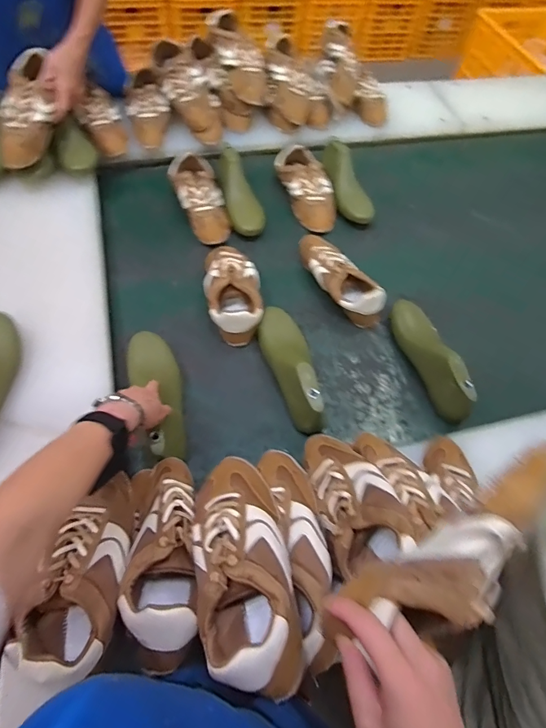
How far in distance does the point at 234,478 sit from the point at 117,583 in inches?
6.51

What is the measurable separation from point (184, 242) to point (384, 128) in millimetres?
700

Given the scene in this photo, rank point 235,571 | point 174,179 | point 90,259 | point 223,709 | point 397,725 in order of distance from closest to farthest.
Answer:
point 397,725
point 223,709
point 235,571
point 90,259
point 174,179

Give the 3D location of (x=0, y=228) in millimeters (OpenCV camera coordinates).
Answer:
(-546, -271, 840)

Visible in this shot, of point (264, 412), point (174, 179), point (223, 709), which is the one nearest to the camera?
point (223, 709)

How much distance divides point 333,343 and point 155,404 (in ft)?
1.258

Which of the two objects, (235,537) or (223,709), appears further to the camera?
(235,537)

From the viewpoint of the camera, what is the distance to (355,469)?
0.535 meters

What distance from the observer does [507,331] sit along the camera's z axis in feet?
2.718

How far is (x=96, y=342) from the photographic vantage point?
73.7cm

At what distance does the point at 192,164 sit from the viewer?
0.968m

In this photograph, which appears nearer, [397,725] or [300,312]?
[397,725]

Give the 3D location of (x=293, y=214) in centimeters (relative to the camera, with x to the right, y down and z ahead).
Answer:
(5.0, -36.0, 101.0)

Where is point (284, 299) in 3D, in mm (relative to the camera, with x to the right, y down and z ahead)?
(24, -133, 870)

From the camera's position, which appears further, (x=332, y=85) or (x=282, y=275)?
(x=332, y=85)

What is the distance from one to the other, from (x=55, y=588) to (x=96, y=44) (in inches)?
45.96

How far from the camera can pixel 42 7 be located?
90.2 centimetres

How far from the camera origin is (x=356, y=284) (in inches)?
33.34

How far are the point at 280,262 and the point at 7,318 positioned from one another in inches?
21.05

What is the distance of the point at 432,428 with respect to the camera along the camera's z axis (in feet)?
2.439

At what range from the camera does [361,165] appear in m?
1.075

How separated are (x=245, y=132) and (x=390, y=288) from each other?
1.839ft

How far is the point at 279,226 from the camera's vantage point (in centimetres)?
99.5
